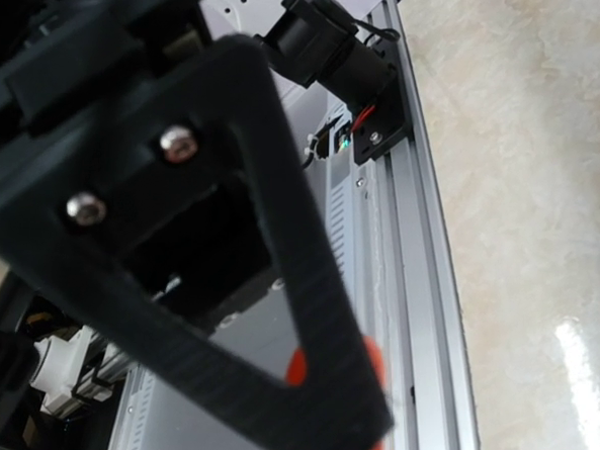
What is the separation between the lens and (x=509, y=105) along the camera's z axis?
14.84 inches

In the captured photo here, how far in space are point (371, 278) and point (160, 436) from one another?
348mm

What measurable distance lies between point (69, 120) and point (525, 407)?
25.7 cm

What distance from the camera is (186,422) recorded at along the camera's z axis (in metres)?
0.541

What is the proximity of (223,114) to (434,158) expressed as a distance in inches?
14.01

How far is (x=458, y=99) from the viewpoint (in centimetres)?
43.5

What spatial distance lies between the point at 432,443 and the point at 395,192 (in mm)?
223

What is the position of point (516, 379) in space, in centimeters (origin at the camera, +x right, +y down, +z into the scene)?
(11.9, 8.5, 26.5)

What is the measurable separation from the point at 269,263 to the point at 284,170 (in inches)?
2.68

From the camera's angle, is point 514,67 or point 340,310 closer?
point 340,310

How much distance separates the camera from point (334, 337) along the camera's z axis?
84 millimetres

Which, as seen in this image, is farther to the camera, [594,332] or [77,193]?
[594,332]

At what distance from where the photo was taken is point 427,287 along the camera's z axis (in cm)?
35.7

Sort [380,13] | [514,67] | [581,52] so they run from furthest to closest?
[380,13] → [514,67] → [581,52]

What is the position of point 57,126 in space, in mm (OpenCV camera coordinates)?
(-46, -19, 92)

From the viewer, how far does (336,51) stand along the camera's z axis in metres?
0.493

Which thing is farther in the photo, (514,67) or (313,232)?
(514,67)

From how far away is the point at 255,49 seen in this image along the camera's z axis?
0.308 feet

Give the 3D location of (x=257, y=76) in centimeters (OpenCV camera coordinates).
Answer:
(-0.8, -2.8, 9.3)

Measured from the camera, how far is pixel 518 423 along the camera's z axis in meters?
0.251

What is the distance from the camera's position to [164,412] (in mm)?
600

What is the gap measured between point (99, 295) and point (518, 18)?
0.448 metres

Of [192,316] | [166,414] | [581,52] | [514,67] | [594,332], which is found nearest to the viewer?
[192,316]
